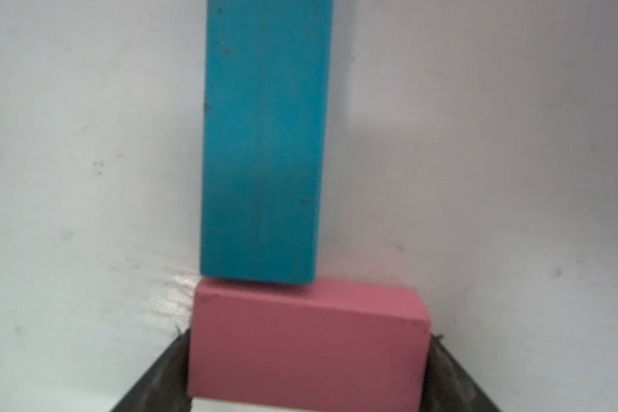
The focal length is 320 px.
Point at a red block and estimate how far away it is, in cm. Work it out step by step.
Location: (322, 345)
Opposite edges: (191, 330), (425, 357)
Size in the image = √((425 - 191)² + (357 - 330)²) = 236 px
Physical size ≈ 5.7 cm
Depth = focal length × physical size / size in the image = 320 × 5.7 / 236 = 7.7 cm
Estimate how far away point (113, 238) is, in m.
0.093
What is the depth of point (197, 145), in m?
0.089
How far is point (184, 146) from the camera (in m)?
0.089
